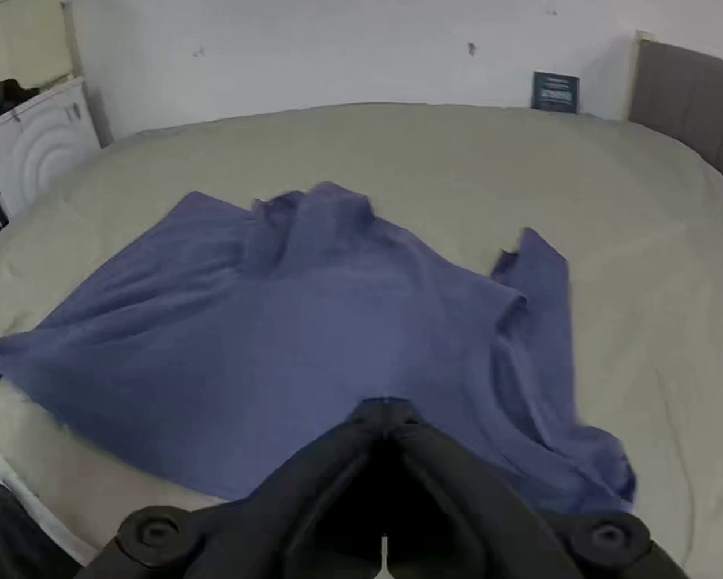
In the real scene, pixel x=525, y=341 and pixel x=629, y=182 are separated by 47.8 centimetres, point to point.
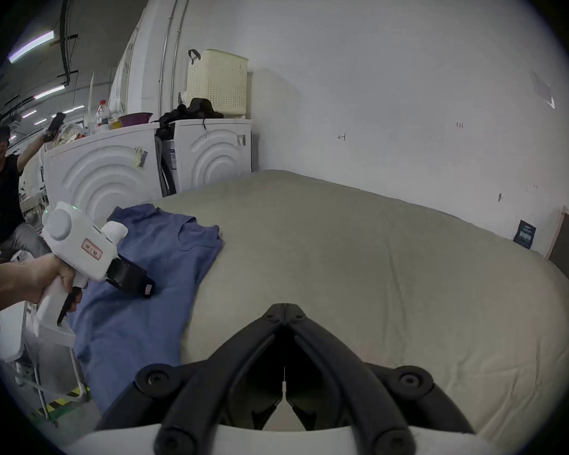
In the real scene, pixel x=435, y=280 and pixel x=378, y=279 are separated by 14.5 centimetres, point to point.
